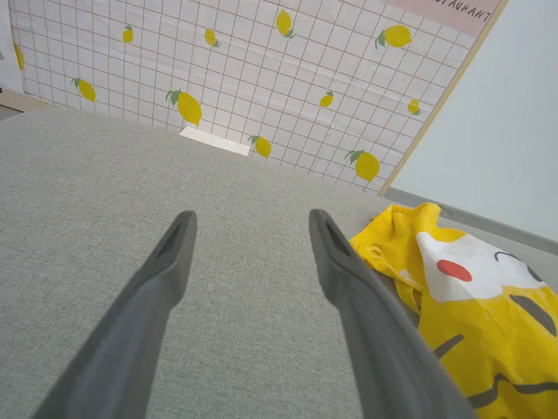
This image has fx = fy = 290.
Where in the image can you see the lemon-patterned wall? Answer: (248, 70)
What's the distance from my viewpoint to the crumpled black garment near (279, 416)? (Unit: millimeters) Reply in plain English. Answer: The camera can't see the crumpled black garment from here.
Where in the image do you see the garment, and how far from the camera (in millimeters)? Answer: (497, 326), 186 millimeters
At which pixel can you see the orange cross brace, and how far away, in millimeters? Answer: There isn't an orange cross brace in this view.
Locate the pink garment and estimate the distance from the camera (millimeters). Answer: I can't spot any pink garment.
